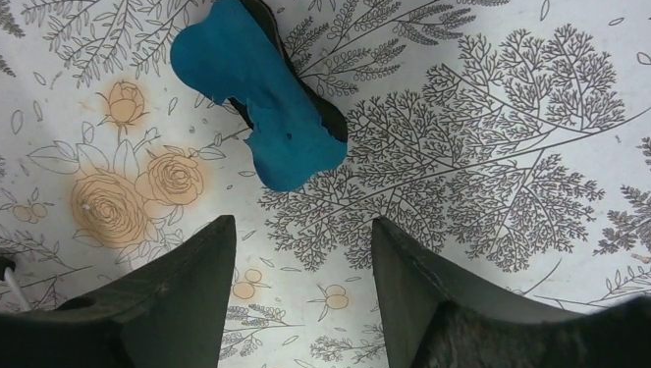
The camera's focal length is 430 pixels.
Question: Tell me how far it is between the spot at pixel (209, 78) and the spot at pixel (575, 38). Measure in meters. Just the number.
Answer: 0.134

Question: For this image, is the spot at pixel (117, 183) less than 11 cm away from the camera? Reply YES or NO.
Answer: NO

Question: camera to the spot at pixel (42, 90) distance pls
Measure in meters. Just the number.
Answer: 0.180

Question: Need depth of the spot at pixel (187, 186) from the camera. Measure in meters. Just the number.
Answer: 0.194

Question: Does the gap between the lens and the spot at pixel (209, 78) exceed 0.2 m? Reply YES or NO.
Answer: NO

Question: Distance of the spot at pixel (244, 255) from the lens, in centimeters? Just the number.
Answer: 20.7

